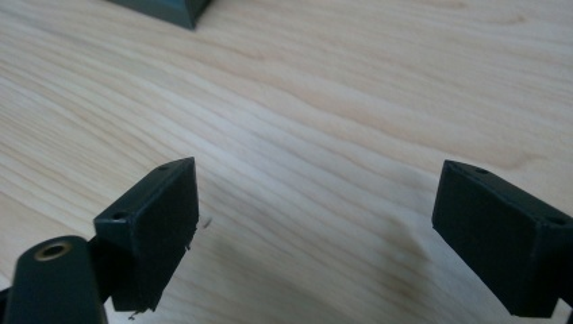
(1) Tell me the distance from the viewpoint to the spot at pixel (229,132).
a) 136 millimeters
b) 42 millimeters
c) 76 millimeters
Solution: a) 136 millimeters
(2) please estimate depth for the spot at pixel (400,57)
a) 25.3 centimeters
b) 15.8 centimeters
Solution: b) 15.8 centimeters
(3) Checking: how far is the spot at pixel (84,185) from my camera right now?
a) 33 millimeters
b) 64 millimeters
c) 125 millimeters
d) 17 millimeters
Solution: c) 125 millimeters
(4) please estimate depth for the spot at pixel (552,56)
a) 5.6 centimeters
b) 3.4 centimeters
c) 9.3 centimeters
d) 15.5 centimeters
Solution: d) 15.5 centimeters
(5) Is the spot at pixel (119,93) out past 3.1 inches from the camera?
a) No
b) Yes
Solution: b) Yes
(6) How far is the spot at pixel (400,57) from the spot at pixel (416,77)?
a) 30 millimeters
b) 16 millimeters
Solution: b) 16 millimeters
